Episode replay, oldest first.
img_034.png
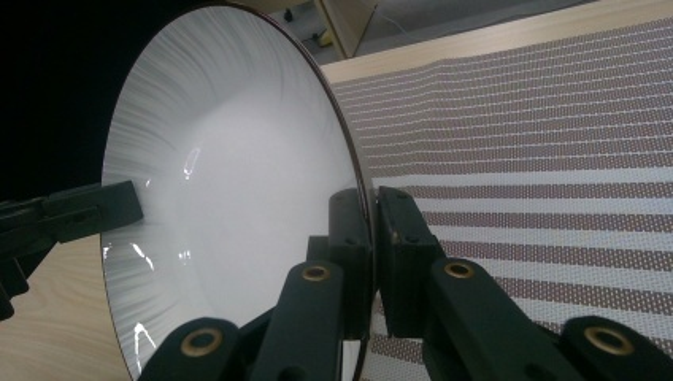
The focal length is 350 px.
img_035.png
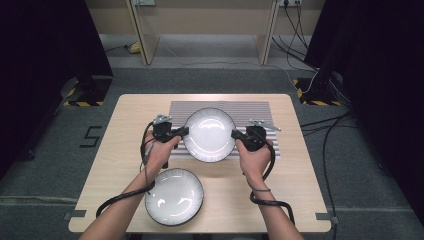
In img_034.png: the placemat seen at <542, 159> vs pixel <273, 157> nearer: Pixel <273, 157>.
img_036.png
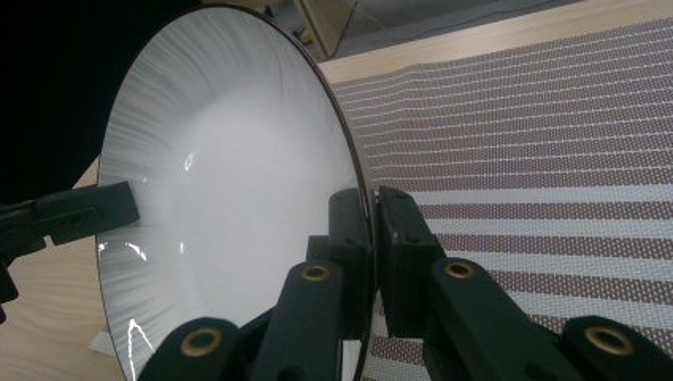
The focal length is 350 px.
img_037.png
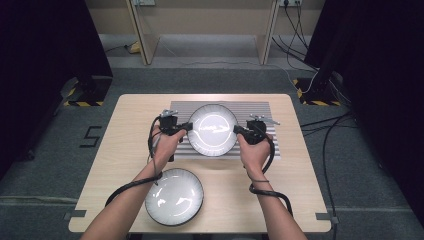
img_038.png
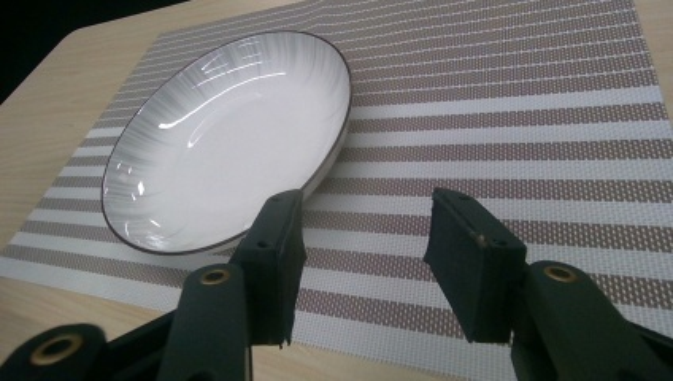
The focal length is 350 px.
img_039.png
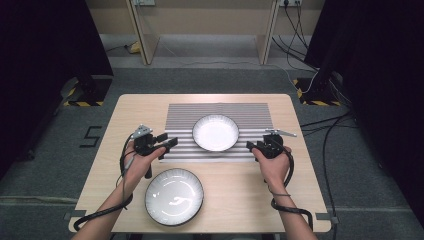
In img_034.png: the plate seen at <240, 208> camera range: 0.19 m.
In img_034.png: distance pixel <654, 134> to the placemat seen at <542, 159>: 0.07 m.
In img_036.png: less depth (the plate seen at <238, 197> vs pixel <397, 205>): Pixel <397, 205>.
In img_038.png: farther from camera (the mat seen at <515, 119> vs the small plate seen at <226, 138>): The small plate.
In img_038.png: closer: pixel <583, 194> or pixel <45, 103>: Pixel <583, 194>.
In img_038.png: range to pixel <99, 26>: 0.51 m.
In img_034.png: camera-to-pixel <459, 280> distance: 0.07 m.
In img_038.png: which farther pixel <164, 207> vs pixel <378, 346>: Pixel <164, 207>.
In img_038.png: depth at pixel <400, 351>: 0.15 m.
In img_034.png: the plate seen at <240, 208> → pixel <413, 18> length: 1.80 m.
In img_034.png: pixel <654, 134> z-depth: 0.22 m.
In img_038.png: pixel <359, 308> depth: 0.17 m.
